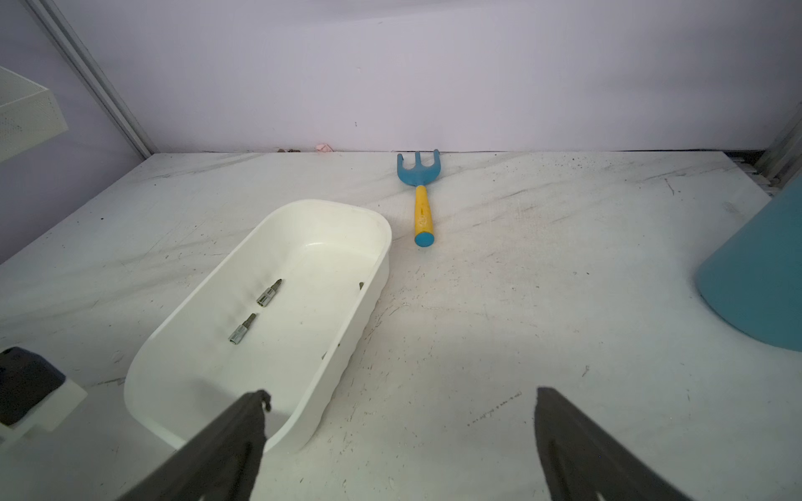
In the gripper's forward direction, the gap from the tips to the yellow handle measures 10.5 inches.
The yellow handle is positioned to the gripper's right.
